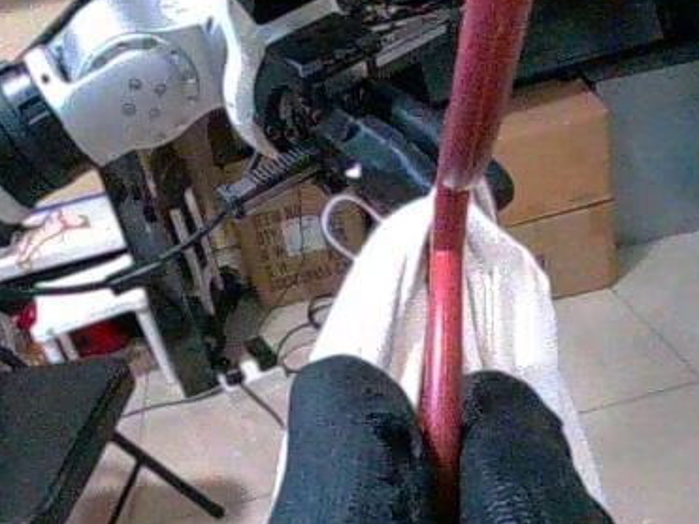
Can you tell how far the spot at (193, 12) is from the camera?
I'd estimate 13.1 in.

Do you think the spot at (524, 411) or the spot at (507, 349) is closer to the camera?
The spot at (524, 411) is nearer the lens.

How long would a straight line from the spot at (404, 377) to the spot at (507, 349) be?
That's roughly 1.0 in.

